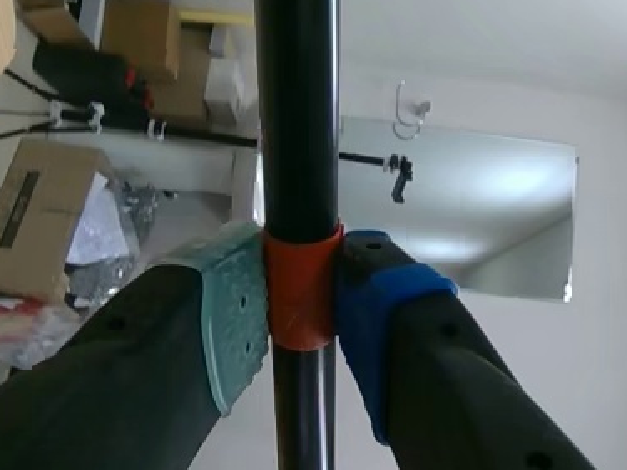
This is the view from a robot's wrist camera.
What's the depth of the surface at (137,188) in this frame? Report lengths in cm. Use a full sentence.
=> The distance from the camera to the surface at (137,188) is 224.0 cm.
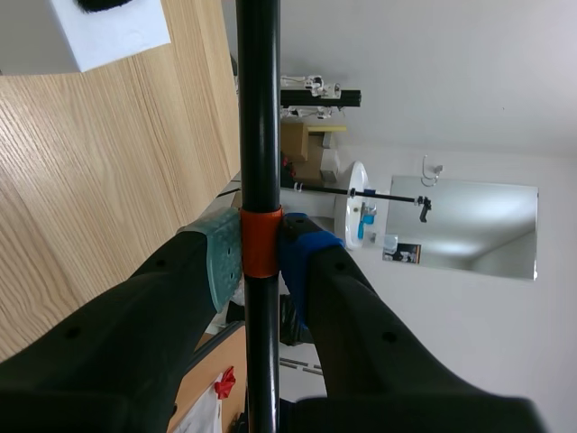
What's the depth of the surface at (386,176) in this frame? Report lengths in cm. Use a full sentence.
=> The distance from the camera to the surface at (386,176) is 253.6 cm.
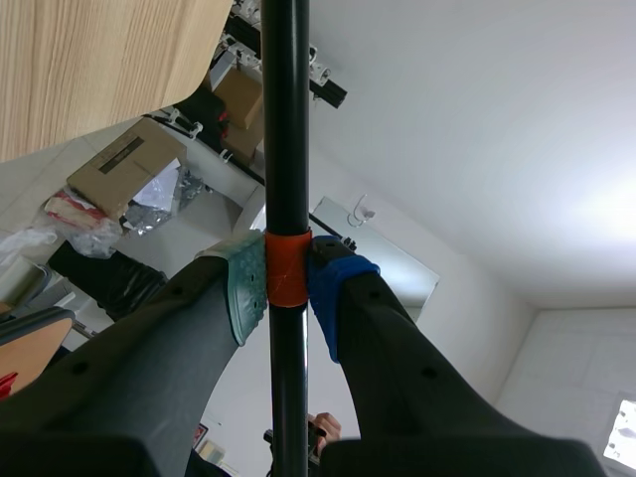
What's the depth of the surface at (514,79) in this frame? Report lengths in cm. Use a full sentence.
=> The distance from the camera to the surface at (514,79) is 127.6 cm.
